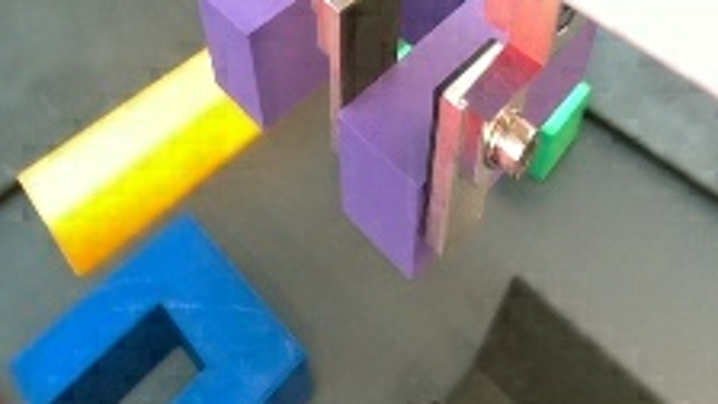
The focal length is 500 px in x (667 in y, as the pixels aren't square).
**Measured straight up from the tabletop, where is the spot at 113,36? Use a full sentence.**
Measured up from the tabletop, the spot at 113,36 is at 33 mm.

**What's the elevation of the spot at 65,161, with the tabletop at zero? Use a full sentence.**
Relative to the tabletop, the height of the spot at 65,161 is 37 mm.

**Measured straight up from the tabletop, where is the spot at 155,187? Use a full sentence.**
Measured up from the tabletop, the spot at 155,187 is at 15 mm.

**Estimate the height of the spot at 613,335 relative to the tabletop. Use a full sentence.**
Relative to the tabletop, the height of the spot at 613,335 is 0 mm.

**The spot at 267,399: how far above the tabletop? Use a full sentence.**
Measured up from the tabletop, the spot at 267,399 is at 29 mm.

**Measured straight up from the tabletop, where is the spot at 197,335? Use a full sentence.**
The spot at 197,335 is 30 mm above the tabletop.

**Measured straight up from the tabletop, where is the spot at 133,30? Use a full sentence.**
The spot at 133,30 is 31 mm above the tabletop.

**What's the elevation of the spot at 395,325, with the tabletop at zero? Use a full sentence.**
Measured up from the tabletop, the spot at 395,325 is at 0 mm.

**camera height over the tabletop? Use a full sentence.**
The lens's height over the tabletop is 231 mm.

